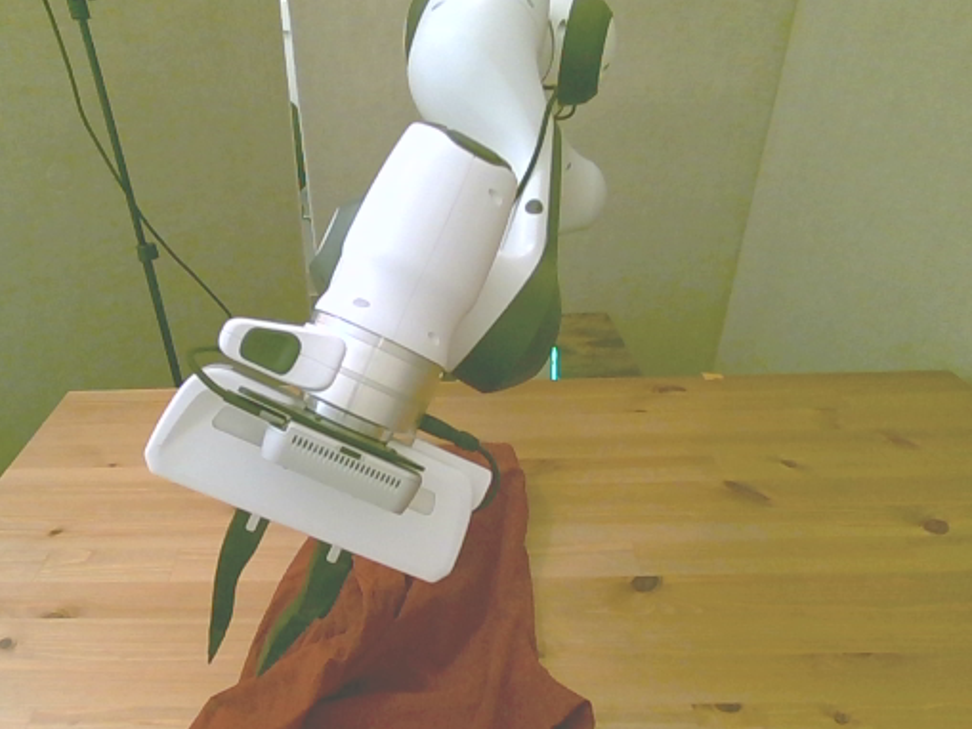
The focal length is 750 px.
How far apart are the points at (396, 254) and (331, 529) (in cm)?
16.8
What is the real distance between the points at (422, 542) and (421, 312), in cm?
14.4
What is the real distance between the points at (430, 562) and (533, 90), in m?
0.388
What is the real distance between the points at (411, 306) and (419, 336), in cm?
1.8
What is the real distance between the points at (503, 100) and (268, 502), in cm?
37.3
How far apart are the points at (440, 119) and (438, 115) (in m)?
0.003
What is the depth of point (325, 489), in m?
0.453
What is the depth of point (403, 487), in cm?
46.4
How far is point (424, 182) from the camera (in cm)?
41.7
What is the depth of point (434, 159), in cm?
41.8
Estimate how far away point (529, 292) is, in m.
0.521
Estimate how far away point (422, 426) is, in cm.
47.1
